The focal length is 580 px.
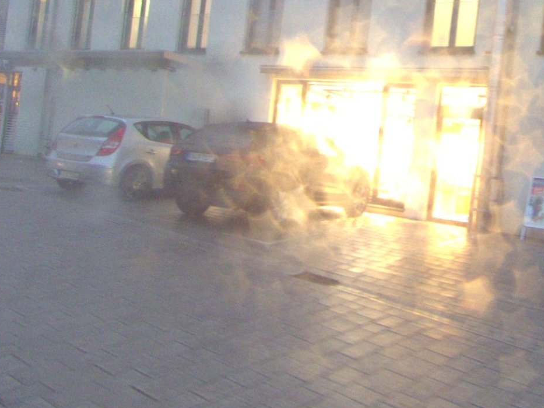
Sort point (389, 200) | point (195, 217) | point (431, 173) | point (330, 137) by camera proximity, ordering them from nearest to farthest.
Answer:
point (195, 217)
point (431, 173)
point (389, 200)
point (330, 137)

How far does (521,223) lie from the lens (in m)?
10.3

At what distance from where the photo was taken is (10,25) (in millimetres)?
21703

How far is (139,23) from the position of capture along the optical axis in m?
17.8

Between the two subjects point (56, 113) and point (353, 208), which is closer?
point (353, 208)

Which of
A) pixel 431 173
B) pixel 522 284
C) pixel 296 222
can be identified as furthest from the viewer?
pixel 431 173

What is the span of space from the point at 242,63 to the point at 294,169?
6.83 meters

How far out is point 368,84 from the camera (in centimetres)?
1239

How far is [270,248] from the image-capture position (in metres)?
7.51

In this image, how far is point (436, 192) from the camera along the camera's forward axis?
11.6m

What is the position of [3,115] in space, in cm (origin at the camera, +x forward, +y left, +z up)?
(1863, 789, 260)

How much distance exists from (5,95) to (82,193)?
942 centimetres

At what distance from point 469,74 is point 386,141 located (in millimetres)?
2423

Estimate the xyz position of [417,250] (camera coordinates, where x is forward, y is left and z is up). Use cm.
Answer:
(774, -200, -62)

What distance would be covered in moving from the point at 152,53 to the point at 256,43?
373 centimetres

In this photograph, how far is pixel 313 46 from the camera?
13.4 m

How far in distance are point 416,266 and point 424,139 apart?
17.3ft

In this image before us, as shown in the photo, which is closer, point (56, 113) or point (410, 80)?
point (410, 80)

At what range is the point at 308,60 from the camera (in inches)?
530

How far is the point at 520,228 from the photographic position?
10.3 metres

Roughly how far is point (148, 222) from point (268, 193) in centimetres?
177

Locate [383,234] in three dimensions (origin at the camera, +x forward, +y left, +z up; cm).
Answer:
(883, -173, -46)

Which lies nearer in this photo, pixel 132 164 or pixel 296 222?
pixel 296 222
